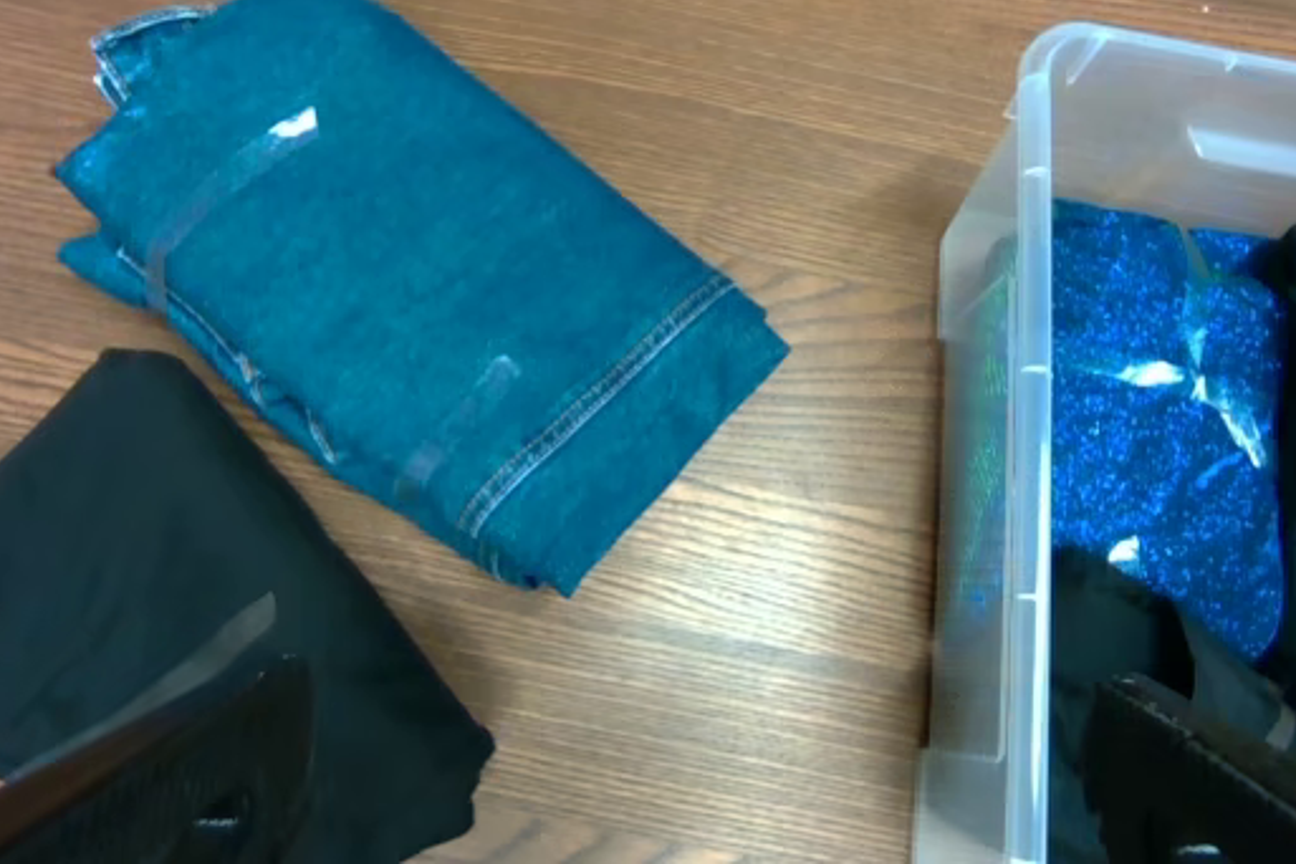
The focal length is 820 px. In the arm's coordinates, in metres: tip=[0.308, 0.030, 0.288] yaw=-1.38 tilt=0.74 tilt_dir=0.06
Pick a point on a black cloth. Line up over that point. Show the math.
Black cloth: at (132, 536)
Going straight down, the gripper lands at: (626, 660)
Offset right in the image ≈ -0.199 m
Offset up in the image ≈ 0.046 m
Image right, in the arm's axes = (cos(yaw), sin(yaw)) = (cos(-1.38), sin(-1.38)) = (0.190, -0.982)
Image up, in the arm's axes = (-sin(yaw), cos(yaw)) = (0.982, 0.190)
Move = offset right × image right + offset up × image up = -0.199 × (0.190, -0.982) + 0.046 × (0.982, 0.190) = (0.007, 0.204) m
Goal = tip + move = (0.308, 0.030) + (0.007, 0.204) = (0.315, 0.234) m
Length of the move = √(0.007² + 0.204²) = 0.204 m
Already lined up (within 0.02 m)? 0.204 ≥ 0.02, so no
